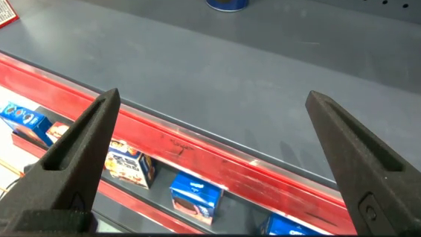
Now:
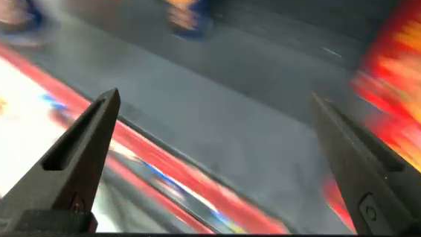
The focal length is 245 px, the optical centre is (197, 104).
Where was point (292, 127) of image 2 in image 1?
[396, 102]
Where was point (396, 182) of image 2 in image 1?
on the gripper
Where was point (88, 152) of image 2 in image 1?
on the gripper
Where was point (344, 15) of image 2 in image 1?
out of view
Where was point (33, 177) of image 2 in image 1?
on the gripper
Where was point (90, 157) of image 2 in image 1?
on the gripper
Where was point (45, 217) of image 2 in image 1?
on the gripper
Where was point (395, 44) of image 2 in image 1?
out of view
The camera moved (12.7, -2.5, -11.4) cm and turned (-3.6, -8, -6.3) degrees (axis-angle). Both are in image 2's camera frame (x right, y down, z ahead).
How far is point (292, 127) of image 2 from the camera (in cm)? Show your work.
Match in image 1: (396, 102)
Lens distortion: small
Corrected for the turn = (396, 102) rotated by (3.6, 8, 6.3) degrees = (460, 112)
Shift in x = 460 - 292 = 168 px
Pixels from centre = 460 - 197 = 263 px
Depth = (focal length * move right - pixels from centre * move ahead) / shift = (245 * 12.7 - 263 * (-11.4)) / 168 = (3111.5 - (-2998.2)) / 168 = 6109.7 / 168 = 36.4 cm
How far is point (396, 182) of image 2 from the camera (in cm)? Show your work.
Match in image 1: it moves with the camera, so can't triangulate
Estimated depth: about 7.3 cm
